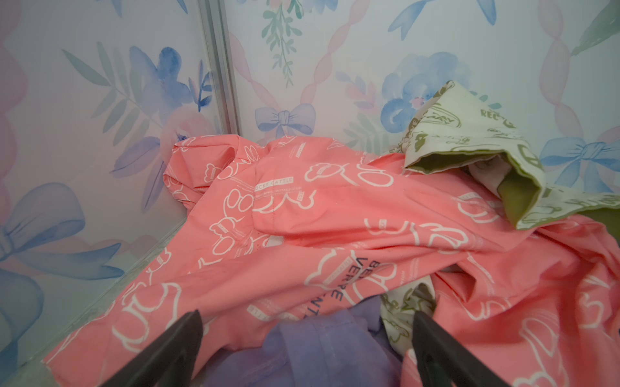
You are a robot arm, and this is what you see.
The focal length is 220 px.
What depth does the camera see pixel (346, 346) at? -> roughly 11.2 centimetres
Which of pixel (61, 34) or pixel (375, 373) is the shorter distance from the camera? -> pixel (375, 373)
How far are pixel (191, 22) and pixel (356, 250) from each other? -> roughly 47.0 centimetres
